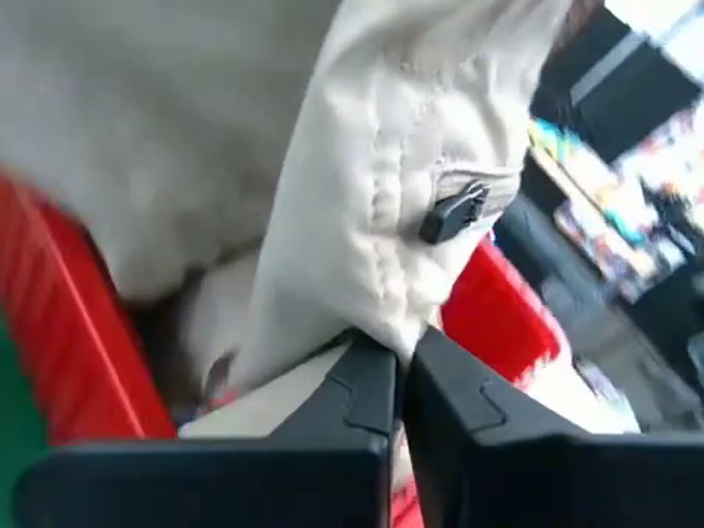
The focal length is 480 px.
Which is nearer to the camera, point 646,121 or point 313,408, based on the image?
point 313,408

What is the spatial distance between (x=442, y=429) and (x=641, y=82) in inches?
131.51

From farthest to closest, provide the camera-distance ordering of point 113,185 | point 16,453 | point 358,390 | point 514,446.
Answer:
1. point 16,453
2. point 113,185
3. point 358,390
4. point 514,446

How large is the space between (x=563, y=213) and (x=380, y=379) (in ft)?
10.401

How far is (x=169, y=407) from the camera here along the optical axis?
22.9 cm

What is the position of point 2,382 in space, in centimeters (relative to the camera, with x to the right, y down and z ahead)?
(-27.7, 9.3, 36.8)

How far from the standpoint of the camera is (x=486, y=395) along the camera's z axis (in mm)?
68

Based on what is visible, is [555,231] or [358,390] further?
[555,231]

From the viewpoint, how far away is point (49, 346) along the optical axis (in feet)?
1.092

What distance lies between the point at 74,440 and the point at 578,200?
3.049 m

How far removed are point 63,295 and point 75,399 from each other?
0.392 ft

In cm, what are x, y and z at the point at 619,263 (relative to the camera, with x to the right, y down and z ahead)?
(154.1, -0.4, 276.3)

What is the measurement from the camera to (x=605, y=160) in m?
2.868

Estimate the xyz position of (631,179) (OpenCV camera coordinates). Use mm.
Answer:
(1615, -487, 2774)

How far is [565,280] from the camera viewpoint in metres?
2.961

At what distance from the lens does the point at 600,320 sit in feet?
9.431

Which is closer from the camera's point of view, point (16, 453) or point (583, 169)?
point (16, 453)

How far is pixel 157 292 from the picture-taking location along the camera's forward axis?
0.254 meters

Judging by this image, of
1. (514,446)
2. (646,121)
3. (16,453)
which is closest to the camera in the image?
(514,446)

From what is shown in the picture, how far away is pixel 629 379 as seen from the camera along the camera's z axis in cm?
287.4

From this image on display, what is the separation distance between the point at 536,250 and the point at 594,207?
421 mm

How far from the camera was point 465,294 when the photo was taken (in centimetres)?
55.8

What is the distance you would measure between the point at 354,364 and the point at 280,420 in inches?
0.72
